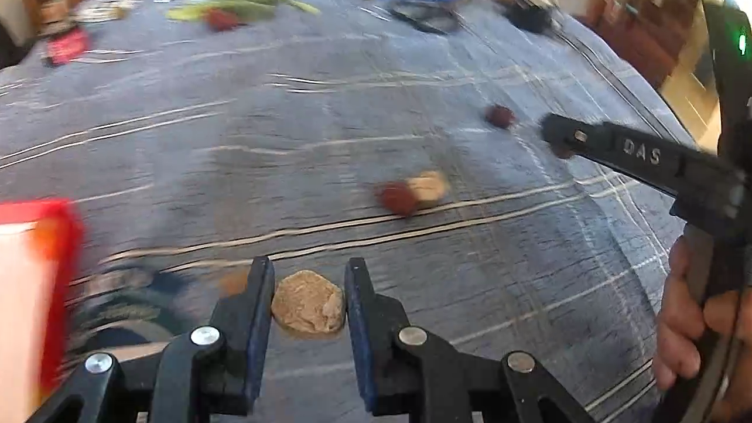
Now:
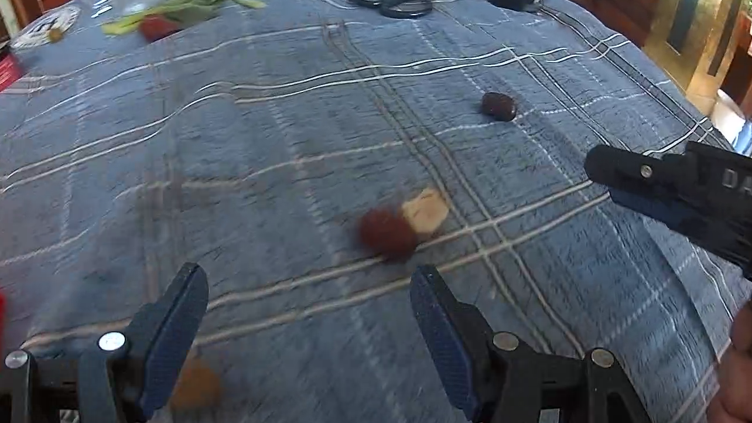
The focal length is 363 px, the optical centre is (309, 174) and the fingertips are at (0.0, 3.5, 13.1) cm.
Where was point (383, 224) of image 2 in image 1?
[393, 193]
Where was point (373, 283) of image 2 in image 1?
[383, 233]
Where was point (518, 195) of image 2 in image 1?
[503, 186]
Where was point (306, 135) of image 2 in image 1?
[343, 122]
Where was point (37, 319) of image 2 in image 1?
[116, 244]
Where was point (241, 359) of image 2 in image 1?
[281, 274]
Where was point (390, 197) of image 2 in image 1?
[403, 174]
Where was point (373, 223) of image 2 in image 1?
[386, 191]
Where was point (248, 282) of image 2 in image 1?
[292, 224]
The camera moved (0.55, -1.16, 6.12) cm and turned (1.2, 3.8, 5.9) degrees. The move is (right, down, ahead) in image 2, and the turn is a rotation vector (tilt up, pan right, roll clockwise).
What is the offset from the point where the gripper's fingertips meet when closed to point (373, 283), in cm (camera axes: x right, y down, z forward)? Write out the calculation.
Match in image 1: (383, 233)
Lens distortion: small
Without the rotation = (383, 233) rotated by (-1.2, -3.8, -5.9) degrees = (364, 233)
Parallax in y = 233 - 283 = -50 px
Pixels from centre = 233 - 174 = 59 px
Depth = (focal length · move down - pixels from centre · move ahead) / parallax = (363 · (-1.16) - 59 · 6.12) / (-50) = (-421.08 - 361.08) / (-50) = -782.16 / (-50) = 15.6 cm
Right of the camera ≈ 2.9 cm
Down from the camera ≈ 4.9 cm
Offset = (right, down, depth) - fingertips = (2.9, 4.9, 15.6) - (0.0, 3.5, 13.1) = (2.9, 1.4, 2.5) cm
Would closing now pinch that exact spot? no
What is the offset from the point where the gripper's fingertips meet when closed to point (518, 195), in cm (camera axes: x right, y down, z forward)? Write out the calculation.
Match in image 1: (503, 186)
Lens distortion: large, but it mostly cancels out here
Without the rotation = (503, 186) rotated by (-1.2, -3.8, -5.9) degrees = (474, 175)
Parallax in x = 474 - 518 = -44 px
Pixels from centre = 474 - 309 = 165 px
Depth = (focal length · move right - pixels from centre · move ahead) / parallax = (363 · 0.55 - 165 · 6.12) / (-44) = (199.65 - 1009.8) / (-44) = -810.15 / (-44) = 18.4 cm
Right of the camera ≈ 12.0 cm
Down from the camera ≈ 1.2 cm
Offset = (right, down, depth) - fingertips = (12.0, 1.2, 18.4) - (0.0, 3.5, 13.1) = (12.0, -2.3, 5.3) cm
Would closing now pinch that exact spot? no
